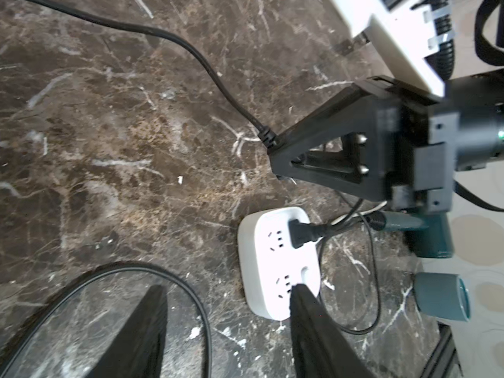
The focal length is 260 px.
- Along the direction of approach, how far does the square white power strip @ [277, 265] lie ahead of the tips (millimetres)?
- Roughly 122 millimetres ahead of the tips.
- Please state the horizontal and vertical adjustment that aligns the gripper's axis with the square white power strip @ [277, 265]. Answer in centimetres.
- The gripper should go 5.1 centimetres right and 12.5 centimetres down.
